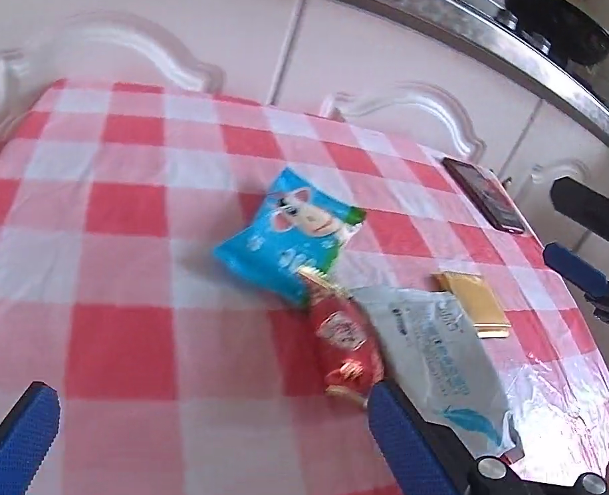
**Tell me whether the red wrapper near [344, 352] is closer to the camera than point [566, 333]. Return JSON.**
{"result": true}

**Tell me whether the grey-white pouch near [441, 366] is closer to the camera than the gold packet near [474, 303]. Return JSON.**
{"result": true}

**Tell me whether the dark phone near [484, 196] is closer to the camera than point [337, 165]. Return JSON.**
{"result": false}

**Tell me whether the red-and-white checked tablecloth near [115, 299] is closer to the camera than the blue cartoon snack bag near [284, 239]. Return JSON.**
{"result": true}

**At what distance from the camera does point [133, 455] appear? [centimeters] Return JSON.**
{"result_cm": 15.1}

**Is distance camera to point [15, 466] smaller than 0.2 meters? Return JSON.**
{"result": true}

